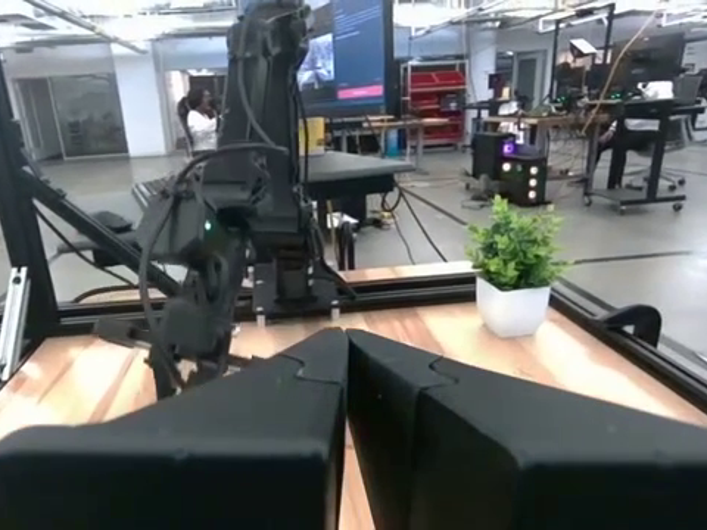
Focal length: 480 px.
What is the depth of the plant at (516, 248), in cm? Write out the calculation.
True size ~ 9.3 cm
Endpoints: (504, 290), (527, 216)
Size in pixels = sqrt((527 - 504)**2 + (290 - 216)**2) = 77 px
Depth = focal length * true size / size in pixels = 480 * 9.3 / 77 = 58.0 cm
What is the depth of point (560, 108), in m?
4.077
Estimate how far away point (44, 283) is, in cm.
65.8
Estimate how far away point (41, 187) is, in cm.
61.2
